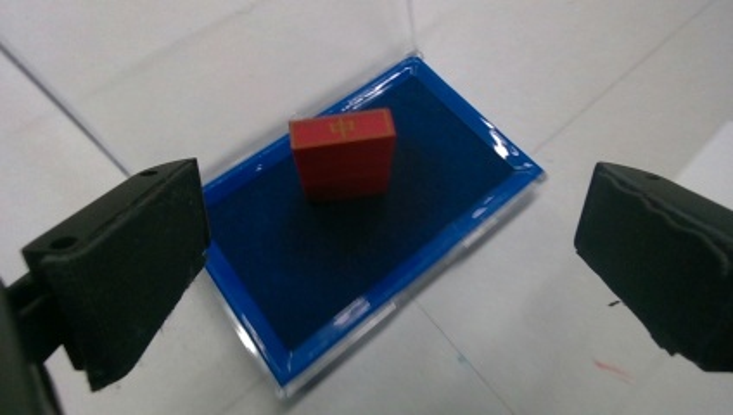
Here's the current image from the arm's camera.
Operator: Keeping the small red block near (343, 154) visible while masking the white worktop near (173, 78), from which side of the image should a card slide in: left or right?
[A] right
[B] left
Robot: B
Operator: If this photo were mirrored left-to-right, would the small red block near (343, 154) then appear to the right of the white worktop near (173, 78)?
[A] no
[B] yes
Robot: A
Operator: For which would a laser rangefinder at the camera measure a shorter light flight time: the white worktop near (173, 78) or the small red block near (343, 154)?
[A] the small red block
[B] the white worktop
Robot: A
